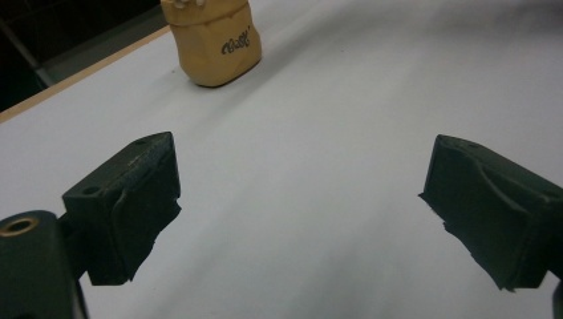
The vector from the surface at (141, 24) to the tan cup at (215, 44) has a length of 171.4 centimeters.
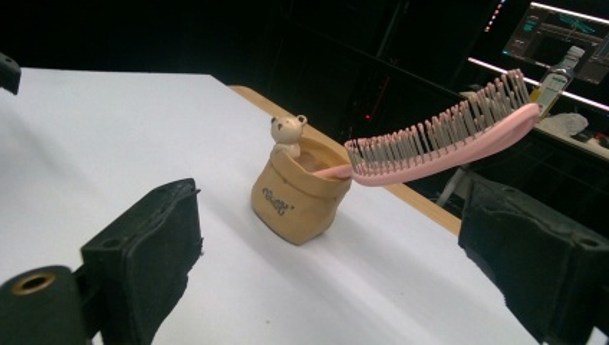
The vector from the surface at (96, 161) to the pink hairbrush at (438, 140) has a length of 30.1 centimeters.
